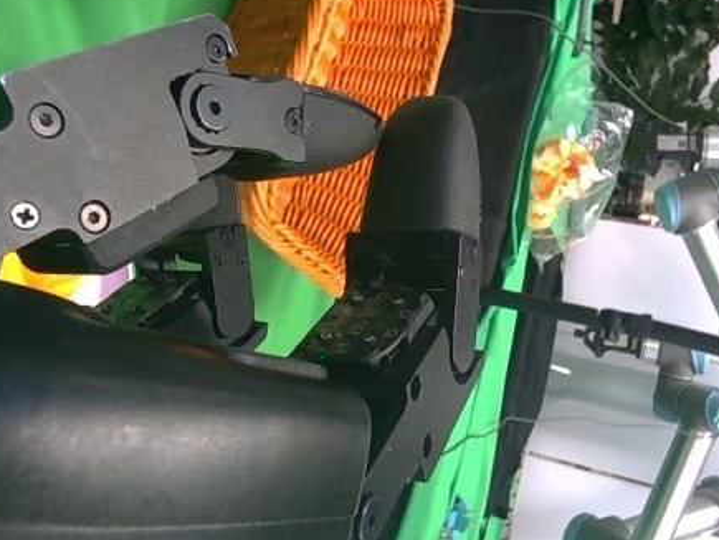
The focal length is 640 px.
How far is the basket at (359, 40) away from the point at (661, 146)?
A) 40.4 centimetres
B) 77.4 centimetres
B)
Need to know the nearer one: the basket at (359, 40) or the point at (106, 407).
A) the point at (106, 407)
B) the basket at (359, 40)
A)
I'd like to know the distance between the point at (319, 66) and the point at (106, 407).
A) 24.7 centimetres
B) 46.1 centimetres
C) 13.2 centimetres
B)
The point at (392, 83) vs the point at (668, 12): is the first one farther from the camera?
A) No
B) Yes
A)
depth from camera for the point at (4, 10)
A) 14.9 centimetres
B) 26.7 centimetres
B)
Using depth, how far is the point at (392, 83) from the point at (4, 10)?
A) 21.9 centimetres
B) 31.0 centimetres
B)
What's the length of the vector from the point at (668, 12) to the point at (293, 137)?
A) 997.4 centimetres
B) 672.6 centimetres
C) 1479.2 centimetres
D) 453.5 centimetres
D)
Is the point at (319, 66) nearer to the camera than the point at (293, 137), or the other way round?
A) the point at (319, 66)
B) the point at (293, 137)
B)
